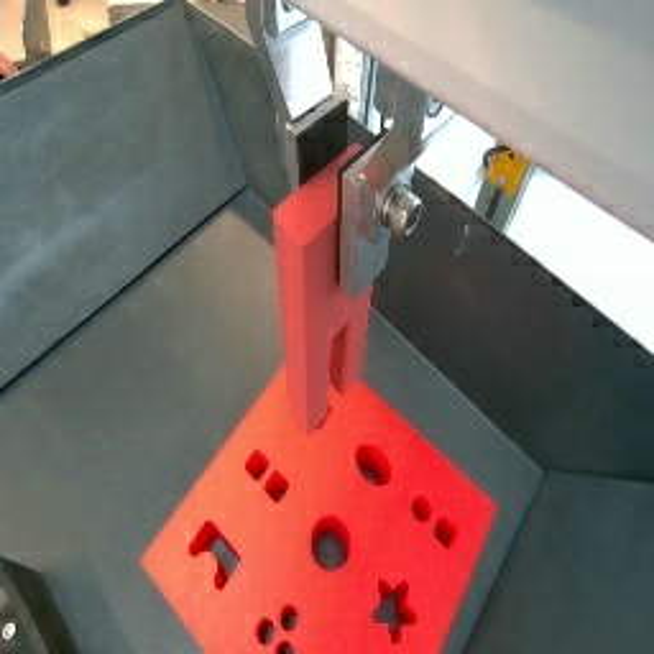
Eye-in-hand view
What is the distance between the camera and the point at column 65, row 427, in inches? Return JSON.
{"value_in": 17.4}
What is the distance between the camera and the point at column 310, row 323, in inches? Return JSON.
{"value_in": 5.9}
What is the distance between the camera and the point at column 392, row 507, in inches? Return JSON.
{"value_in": 14.5}
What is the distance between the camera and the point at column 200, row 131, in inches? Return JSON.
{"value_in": 22.3}
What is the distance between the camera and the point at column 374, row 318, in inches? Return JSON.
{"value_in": 20.4}
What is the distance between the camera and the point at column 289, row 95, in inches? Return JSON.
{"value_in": 5.0}
